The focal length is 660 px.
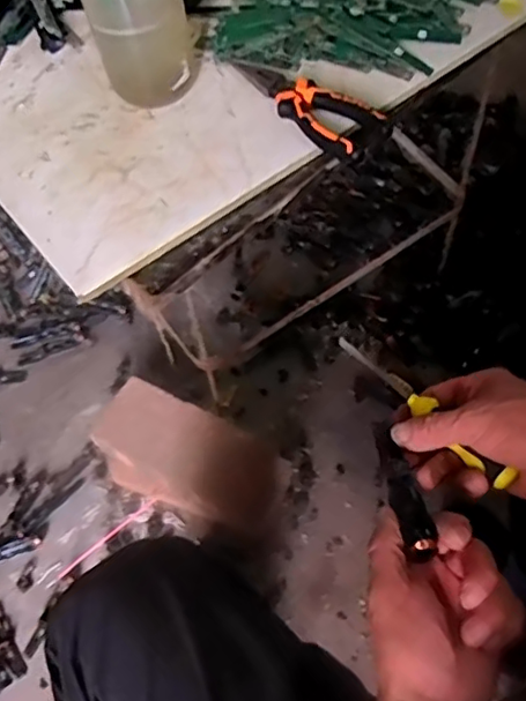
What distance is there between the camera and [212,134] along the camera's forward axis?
0.556 m

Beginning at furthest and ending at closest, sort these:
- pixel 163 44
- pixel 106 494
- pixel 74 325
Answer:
pixel 74 325 → pixel 106 494 → pixel 163 44

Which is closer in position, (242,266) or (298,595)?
(298,595)

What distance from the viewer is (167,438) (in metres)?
0.794

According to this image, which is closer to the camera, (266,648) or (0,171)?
(266,648)

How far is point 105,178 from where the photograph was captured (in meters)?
0.539

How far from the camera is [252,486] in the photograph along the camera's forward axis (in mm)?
770

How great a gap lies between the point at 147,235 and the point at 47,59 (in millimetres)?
223

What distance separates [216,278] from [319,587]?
0.477 m

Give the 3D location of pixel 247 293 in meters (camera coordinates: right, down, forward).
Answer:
(-0.021, -0.081, 0.990)

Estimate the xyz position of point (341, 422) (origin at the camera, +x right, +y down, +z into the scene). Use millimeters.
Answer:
(108, 99, 892)

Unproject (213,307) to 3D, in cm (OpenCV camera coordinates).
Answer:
(-7.2, -6.0, 99.3)

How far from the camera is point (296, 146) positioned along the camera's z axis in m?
0.544

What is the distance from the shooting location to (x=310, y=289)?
0.967 meters

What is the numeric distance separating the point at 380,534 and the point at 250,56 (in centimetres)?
42.8

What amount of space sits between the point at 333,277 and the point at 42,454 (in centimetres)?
47.8

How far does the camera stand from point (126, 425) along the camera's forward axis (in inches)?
32.21

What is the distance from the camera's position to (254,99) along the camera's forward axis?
56.6 cm

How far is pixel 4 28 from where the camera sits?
0.616 m

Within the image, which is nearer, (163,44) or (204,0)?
(163,44)

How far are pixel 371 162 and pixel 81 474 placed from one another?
0.640 m

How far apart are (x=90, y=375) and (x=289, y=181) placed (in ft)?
1.693

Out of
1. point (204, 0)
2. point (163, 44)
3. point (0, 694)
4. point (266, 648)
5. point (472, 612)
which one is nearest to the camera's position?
point (472, 612)
